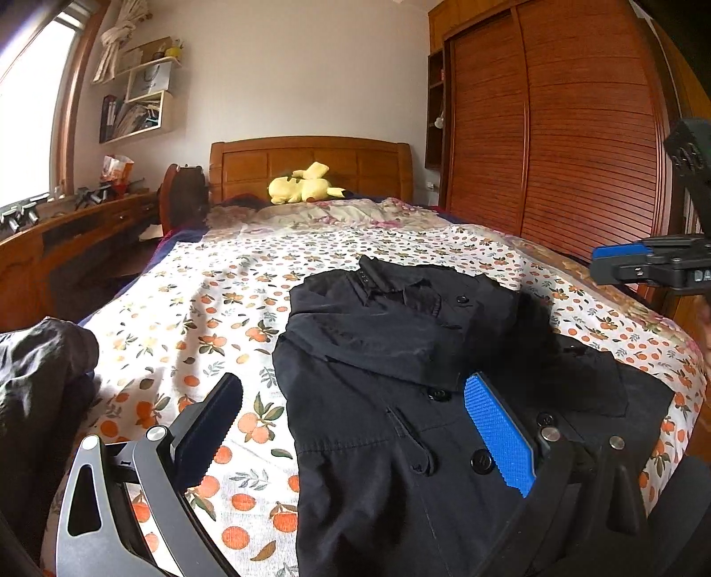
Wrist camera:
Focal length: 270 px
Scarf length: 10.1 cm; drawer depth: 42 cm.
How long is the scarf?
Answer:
10.1 cm
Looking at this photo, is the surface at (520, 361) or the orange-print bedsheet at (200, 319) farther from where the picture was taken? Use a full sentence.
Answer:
Checking the surface at (520, 361) against the orange-print bedsheet at (200, 319), the farther from the camera turns out to be the orange-print bedsheet at (200, 319).
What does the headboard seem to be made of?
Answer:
Wood
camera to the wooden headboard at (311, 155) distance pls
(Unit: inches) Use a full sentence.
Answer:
The wooden headboard at (311, 155) lies at roughly 68.1 in from the camera.
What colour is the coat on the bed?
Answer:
Black
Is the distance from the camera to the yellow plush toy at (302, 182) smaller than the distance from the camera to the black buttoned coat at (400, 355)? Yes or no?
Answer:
no
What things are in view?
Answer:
Bed, coat, plush toy, wardrobe, desk, shelves, window, gripper
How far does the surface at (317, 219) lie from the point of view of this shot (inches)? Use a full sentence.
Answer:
The camera sees the surface at (317, 219) at a depth of 56.0 in.
